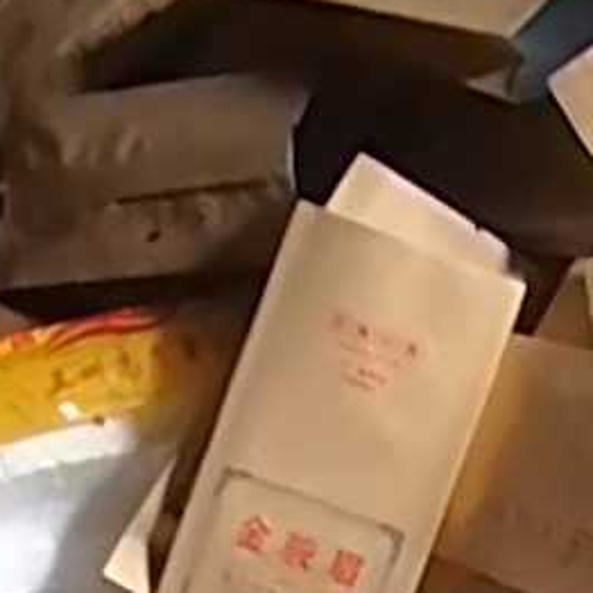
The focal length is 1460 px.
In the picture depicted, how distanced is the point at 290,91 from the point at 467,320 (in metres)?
0.08

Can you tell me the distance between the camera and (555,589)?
29.6 centimetres

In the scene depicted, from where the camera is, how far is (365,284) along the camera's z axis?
1.023 feet

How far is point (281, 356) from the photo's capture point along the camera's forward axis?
1.035ft

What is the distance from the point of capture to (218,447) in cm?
31.9

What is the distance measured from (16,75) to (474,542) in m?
0.21

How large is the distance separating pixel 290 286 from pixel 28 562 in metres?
0.09

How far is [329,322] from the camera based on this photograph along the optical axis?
1.023 feet

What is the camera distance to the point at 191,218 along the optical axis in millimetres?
375

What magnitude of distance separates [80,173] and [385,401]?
0.419ft

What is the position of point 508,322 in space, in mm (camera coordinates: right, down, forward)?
(46, 6, 313)

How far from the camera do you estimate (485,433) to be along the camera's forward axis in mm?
316

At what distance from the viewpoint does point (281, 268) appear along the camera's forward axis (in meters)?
0.32

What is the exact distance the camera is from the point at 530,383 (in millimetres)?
312

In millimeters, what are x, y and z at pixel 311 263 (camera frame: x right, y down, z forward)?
(3, -7, 313)

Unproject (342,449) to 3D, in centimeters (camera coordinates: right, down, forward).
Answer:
(1.0, 3.3, 31.2)

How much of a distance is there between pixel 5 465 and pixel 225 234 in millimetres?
79

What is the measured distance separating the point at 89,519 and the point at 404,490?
79mm
